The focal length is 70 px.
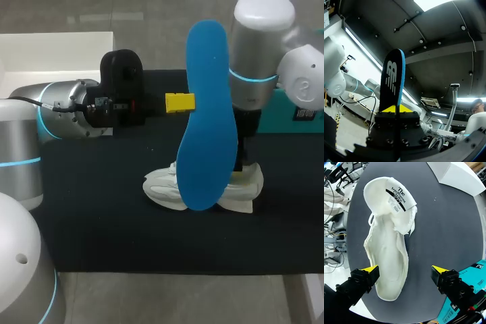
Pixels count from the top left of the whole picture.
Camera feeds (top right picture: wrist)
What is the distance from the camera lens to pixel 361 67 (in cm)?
262.0

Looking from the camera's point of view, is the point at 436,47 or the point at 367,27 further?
the point at 367,27

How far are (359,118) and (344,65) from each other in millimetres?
2401

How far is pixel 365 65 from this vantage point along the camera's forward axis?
275.4 centimetres

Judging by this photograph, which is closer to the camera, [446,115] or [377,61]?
[377,61]

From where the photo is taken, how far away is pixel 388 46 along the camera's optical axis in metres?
2.946

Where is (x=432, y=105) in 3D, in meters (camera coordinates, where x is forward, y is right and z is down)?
(4.210, 1.825, 1.604)

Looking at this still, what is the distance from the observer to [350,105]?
7.357ft

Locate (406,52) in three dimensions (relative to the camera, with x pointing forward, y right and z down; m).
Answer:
(2.790, 0.069, -1.195)

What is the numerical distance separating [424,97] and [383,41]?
362.0 centimetres

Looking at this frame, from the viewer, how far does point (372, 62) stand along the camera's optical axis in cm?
301.4

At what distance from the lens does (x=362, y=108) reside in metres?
2.593

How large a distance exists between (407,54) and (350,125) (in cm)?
324.1

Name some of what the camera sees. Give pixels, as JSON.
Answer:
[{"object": "insole", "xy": [392, 79]}]

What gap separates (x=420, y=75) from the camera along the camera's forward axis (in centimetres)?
358.3

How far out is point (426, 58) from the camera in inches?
84.98

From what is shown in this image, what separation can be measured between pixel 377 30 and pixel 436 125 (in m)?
8.146

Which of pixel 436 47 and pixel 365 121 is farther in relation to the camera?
pixel 365 121
